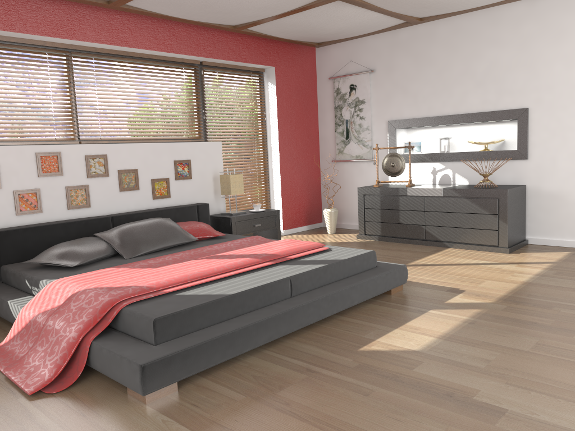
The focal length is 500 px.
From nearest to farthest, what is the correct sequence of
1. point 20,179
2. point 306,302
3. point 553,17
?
point 306,302, point 20,179, point 553,17

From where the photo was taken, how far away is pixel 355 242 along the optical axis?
5.66 m

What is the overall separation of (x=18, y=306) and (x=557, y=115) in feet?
15.8

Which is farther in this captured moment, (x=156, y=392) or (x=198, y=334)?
(x=198, y=334)

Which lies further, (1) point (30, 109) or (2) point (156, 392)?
(1) point (30, 109)

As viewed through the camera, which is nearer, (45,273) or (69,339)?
(69,339)

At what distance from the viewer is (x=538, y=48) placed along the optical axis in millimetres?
4823

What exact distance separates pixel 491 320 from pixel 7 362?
106 inches

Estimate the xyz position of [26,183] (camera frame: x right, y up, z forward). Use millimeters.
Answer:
(-2101, 255, 4002)

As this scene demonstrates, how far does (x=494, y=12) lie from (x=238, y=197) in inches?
134

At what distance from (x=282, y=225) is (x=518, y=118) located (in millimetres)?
2971

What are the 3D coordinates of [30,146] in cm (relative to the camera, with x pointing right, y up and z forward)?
(-207, 56, 401)

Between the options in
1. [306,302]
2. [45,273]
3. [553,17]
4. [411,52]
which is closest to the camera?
[306,302]

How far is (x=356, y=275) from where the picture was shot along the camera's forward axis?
3.38 m

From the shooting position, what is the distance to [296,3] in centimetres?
446

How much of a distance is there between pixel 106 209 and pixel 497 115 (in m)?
3.98

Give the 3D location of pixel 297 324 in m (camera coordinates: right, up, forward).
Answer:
(0.05, -0.61, 2.77)

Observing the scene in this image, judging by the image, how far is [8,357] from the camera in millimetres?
2658

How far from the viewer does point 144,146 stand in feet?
15.6

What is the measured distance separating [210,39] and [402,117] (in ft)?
7.80

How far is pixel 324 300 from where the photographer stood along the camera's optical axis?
116 inches

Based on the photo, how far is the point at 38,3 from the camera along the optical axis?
410cm

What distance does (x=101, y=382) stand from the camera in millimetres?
2362
